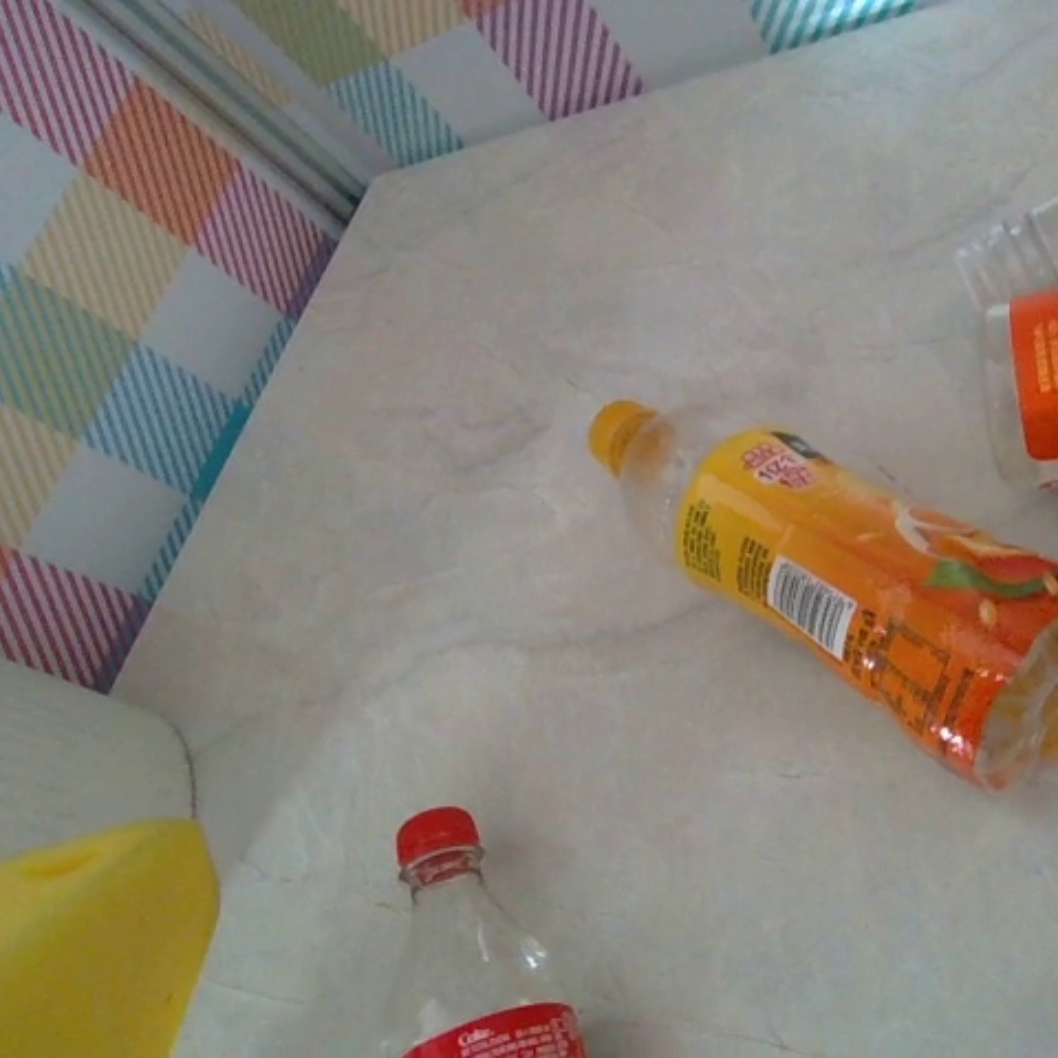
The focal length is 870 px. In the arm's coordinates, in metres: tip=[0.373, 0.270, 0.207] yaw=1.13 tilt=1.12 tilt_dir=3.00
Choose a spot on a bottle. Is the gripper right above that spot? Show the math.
Bottle: pixel (970, 633)
Spot straight below the gripper: (1027, 990)
Offset right in the picture: about 0.018 m, ignoring height (the point only appears left of the landing spot because of the viewpoint)
Offset up in the picture: about 0.074 m
Picture right, in the arm's axes = (cos(yaw), sin(yaw)) = (cos(1.13), sin(1.13)) = (0.427, 0.904)
Picture up, in the arm's axes = (-sin(yaw), cos(yaw)) = (-0.904, 0.427)
Move = offset right * picture right + offset up * picture up = 0.018 * (0.427, 0.904) + 0.074 * (-0.904, 0.427) = (-0.059, 0.048) m
Goal = tip + move = (0.373, 0.270) + (-0.059, 0.048) = (0.314, 0.318) m
Distance to move = sqrt((-0.059)^2 + 0.048^2) = 0.076 m
Lined up (within 0.02 m)? 0.076 >= 0.02, so no
